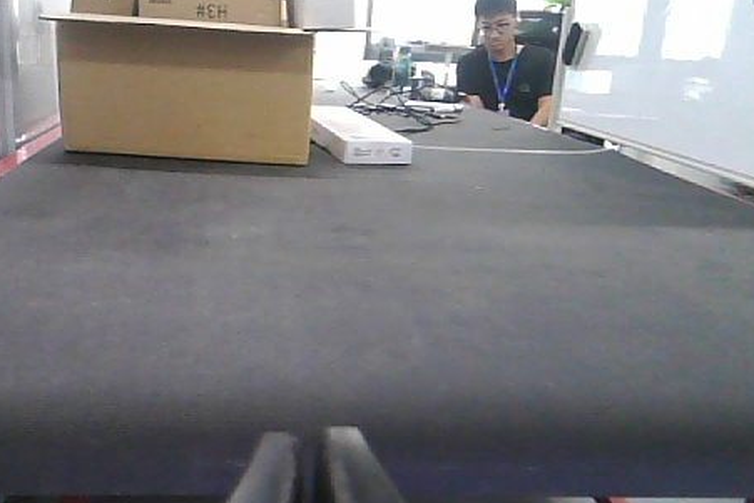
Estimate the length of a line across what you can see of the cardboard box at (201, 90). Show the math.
True span: about 45.3 cm
Edge pixels: (58, 81), (310, 97)
Span in pixels = sqrt((310 - 58)^2 + (97 - 81)^2) = 253 px
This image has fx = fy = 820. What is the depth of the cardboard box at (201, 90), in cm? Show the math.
Depth = focal length * true span / span in pixels = 820 * 45.3 / 253 = 146.8 cm
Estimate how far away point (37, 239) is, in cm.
96.6
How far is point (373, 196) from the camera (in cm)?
132.2
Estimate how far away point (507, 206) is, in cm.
131.1
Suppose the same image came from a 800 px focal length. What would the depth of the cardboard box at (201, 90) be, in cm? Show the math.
Depth = focal length * true span / span in pixels = 800 * 45.3 / 253 = 143.2 cm
